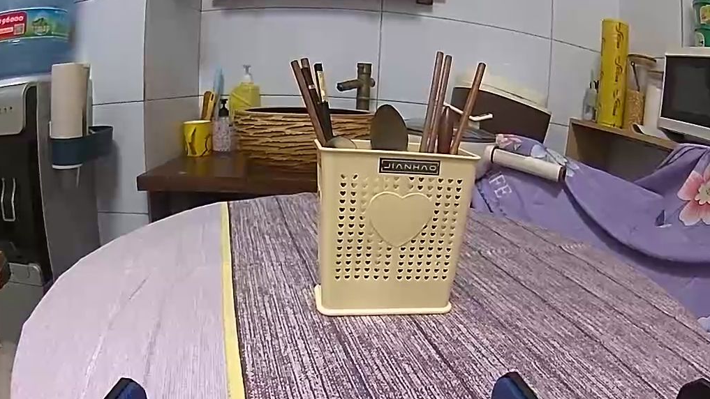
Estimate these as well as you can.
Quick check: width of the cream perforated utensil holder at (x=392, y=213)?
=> around 13.2 centimetres
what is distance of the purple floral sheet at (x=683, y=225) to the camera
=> around 64.0 centimetres
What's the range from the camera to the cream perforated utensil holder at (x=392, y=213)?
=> around 36.2 centimetres
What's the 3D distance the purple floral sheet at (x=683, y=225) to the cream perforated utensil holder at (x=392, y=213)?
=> around 73.6 centimetres
